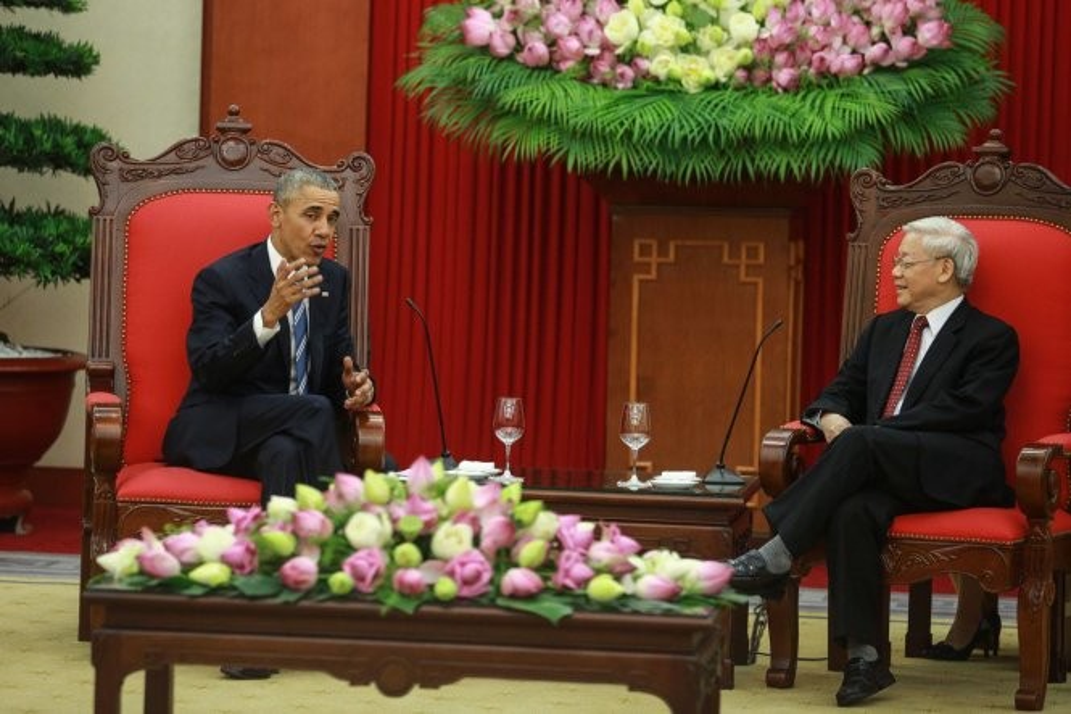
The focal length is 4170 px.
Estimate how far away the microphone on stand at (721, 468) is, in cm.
967.2
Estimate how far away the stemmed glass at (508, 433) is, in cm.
951.6
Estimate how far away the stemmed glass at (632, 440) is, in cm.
943.7
